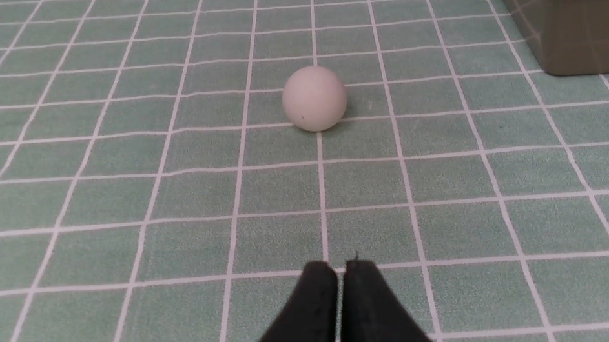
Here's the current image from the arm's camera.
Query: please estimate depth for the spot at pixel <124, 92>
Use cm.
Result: Close to 40.7 centimetres.
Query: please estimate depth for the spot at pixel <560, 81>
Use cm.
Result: Close to 39.7 centimetres.
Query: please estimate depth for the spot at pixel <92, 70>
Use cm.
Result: Close to 42.9 centimetres.
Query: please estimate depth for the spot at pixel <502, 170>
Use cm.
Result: Close to 33.6 centimetres.
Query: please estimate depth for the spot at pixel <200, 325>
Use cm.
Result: Close to 26.9 centimetres.
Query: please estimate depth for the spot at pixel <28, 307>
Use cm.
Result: Close to 28.1 centimetres.
